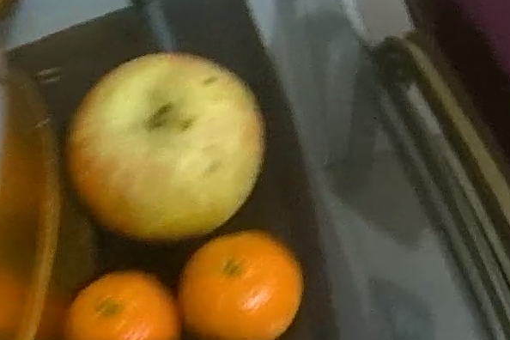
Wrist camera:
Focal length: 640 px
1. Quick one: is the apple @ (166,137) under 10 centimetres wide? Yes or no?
Yes.
